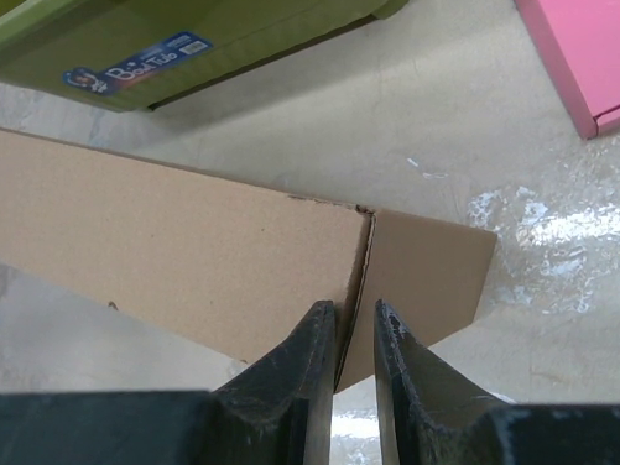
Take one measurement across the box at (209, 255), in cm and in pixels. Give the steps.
Real size ≈ 5.7 cm
Edge pixels: (192, 338), (225, 180)
Size in pixels = √((225 - 192)² + (338 - 180)²) = 161 px
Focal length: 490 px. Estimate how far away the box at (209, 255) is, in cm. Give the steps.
Depth = focal length · real size / size in pixels = 490 · 5.7 / 161 = 17.3 cm
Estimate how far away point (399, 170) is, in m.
0.340
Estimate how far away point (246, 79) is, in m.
0.405
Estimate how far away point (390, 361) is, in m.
0.097
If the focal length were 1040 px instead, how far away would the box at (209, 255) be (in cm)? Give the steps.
Depth = focal length · real size / size in pixels = 1040 · 5.7 / 161 = 36.8 cm
